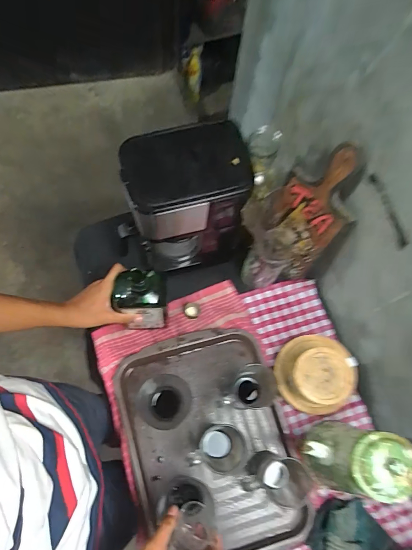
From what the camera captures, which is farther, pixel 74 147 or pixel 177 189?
pixel 74 147

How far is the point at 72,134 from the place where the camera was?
71.66 inches

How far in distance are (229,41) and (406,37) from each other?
217.2 centimetres

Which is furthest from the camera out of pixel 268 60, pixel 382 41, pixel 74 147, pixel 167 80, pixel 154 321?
pixel 167 80

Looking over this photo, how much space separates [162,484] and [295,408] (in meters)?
0.296

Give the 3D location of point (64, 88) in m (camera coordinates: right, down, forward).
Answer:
(-0.748, -0.912, 2.005)

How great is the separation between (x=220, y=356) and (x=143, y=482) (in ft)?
0.944

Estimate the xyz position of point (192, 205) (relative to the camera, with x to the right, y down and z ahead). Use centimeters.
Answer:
(-2.4, -9.4, 55.9)

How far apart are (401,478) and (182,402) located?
343 mm

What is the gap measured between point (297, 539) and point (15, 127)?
202.9 cm

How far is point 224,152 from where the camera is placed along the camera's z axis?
59.0 centimetres

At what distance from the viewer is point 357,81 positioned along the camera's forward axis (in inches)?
23.40

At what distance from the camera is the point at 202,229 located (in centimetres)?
62.3

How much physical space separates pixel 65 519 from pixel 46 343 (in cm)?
103.2

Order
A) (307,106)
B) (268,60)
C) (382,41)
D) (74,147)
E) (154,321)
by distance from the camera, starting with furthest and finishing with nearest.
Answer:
(74,147) > (268,60) > (307,106) > (154,321) > (382,41)

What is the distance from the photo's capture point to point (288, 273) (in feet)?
2.555

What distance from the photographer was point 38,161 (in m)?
1.787

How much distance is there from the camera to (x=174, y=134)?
60.8 cm

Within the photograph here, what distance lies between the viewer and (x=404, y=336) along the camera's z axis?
0.569 m

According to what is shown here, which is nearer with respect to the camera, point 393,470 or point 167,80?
point 393,470

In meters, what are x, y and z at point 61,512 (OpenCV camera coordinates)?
(-0.180, 0.295, 0.373)

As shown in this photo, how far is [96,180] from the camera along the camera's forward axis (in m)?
1.771
